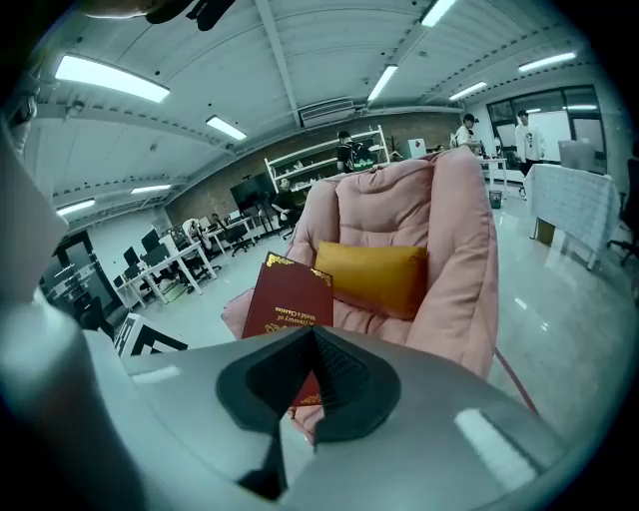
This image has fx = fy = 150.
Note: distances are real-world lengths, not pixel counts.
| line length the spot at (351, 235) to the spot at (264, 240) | 13 feet. |
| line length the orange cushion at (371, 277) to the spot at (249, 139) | 15 feet. |
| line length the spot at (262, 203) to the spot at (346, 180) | 13 feet. |
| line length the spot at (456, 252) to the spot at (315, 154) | 14 feet. |
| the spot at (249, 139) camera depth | 11 feet. |
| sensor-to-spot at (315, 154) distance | 12 feet. |
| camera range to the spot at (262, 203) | 13 feet. |
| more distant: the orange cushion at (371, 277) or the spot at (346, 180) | The spot at (346, 180). |
